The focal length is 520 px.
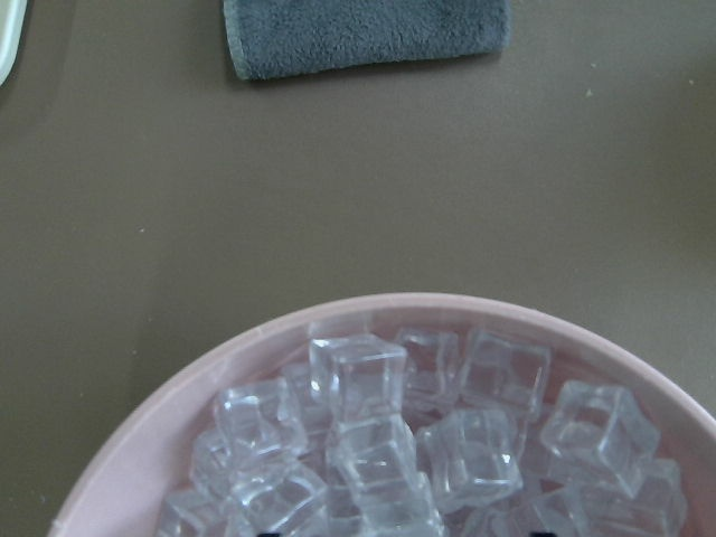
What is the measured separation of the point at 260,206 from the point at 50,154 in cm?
9.9

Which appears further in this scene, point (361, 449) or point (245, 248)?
point (245, 248)

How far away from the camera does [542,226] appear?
230 mm

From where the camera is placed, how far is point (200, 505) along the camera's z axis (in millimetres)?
153

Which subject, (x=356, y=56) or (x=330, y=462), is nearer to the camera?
(x=330, y=462)

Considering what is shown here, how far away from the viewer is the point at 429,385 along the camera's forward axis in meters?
0.157

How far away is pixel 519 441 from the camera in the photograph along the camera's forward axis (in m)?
0.152

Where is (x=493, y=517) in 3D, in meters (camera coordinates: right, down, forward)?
(0.039, 0.073, 0.151)

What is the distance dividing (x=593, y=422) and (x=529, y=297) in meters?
0.089

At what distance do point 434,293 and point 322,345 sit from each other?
0.086 m

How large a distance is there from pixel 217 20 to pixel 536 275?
7.33 inches

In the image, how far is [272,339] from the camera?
0.516ft

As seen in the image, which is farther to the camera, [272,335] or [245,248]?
[245,248]

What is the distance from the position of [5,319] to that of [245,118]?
0.141m

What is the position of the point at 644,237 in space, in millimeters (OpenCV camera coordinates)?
(126, -13, 229)

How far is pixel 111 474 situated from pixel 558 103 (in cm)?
22.5

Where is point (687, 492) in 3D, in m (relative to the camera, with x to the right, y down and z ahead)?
(0.091, 0.063, 0.142)

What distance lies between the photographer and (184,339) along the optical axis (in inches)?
9.00

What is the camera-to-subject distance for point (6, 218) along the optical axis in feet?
0.768

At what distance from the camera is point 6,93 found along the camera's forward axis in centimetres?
23.8

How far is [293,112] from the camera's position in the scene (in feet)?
0.772
